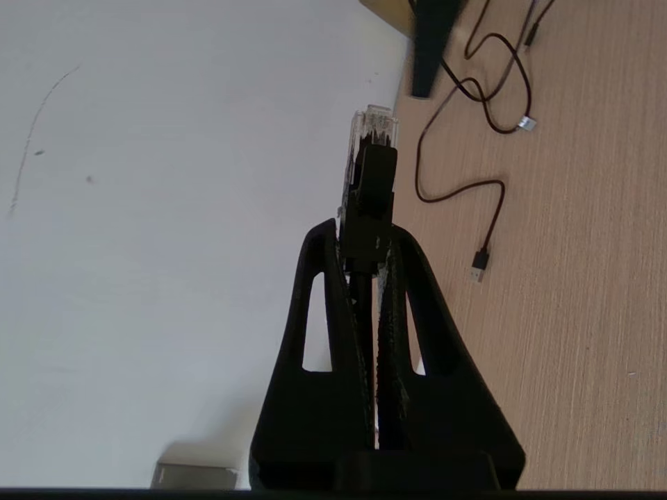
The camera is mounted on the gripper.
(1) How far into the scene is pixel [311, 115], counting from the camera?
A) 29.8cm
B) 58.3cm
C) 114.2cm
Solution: B) 58.3cm
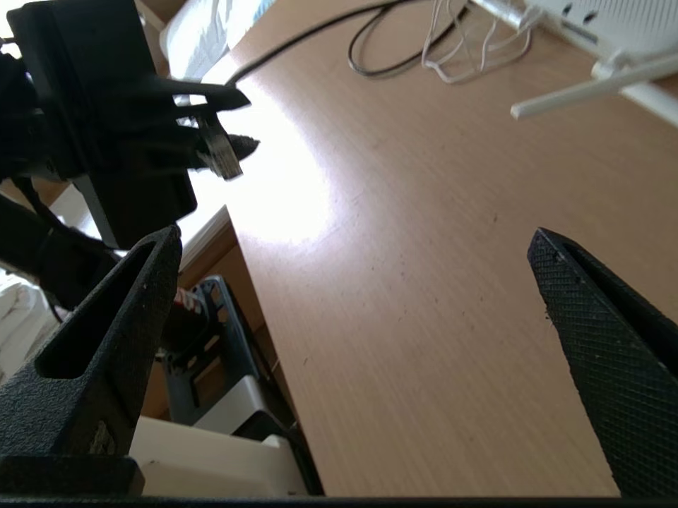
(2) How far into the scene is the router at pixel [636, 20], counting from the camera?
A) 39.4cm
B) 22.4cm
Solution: A) 39.4cm
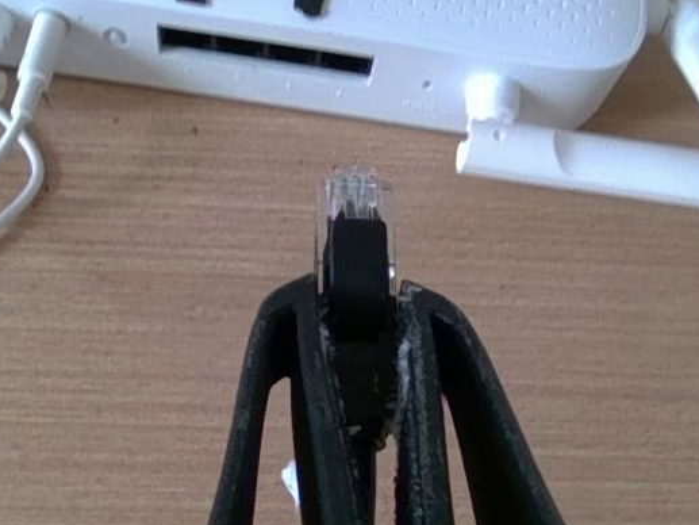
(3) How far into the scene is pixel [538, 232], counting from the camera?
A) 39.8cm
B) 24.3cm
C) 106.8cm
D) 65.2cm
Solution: B) 24.3cm
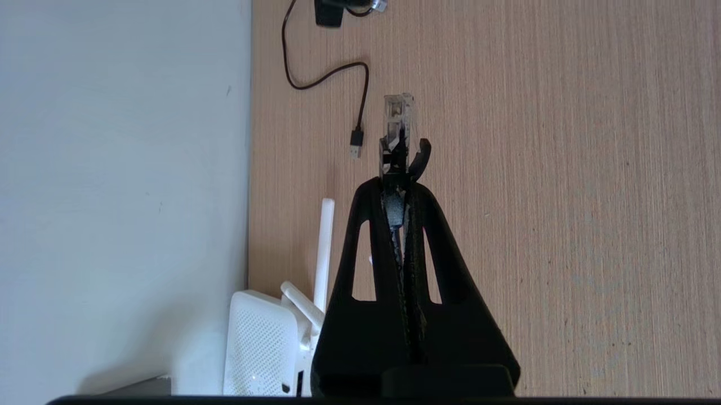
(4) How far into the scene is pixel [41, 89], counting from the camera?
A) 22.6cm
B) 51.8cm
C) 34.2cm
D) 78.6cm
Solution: C) 34.2cm
